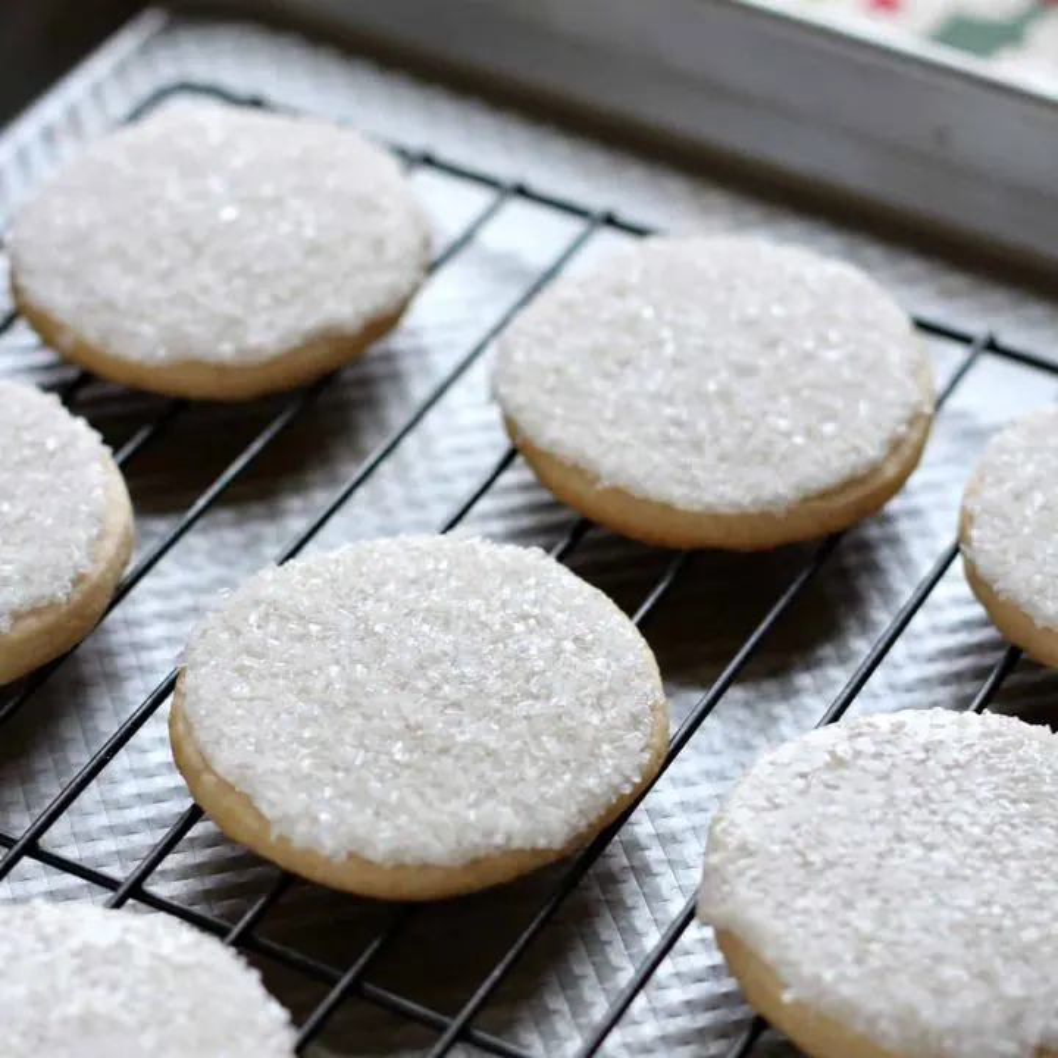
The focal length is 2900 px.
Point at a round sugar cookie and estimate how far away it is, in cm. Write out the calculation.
Pixel: (416, 713)
Edge pixels: (169, 726), (663, 704)
Apparent size = √((663 − 169)² + (726 − 704)²) = 494 px
Actual size ≈ 7.0 cm
Distance from the camera = focal length × actual size / apparent size = 2900 × 7.0 / 494 = 41.1 cm
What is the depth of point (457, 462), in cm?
48.6
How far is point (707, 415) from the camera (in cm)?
45.8
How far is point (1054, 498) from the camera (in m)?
0.445
